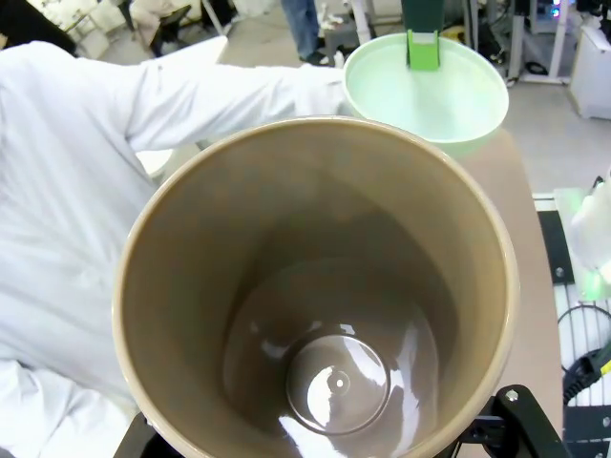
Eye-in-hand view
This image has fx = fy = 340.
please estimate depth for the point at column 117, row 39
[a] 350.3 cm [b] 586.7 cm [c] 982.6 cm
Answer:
a
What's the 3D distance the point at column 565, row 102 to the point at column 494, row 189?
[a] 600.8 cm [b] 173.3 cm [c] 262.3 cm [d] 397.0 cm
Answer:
b
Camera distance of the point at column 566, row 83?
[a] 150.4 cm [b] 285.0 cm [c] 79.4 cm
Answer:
a
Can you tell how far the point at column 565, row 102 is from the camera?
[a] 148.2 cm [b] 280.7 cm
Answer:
a
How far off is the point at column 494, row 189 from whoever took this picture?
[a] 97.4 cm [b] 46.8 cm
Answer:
b
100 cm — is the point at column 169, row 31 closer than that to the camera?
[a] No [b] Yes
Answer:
a
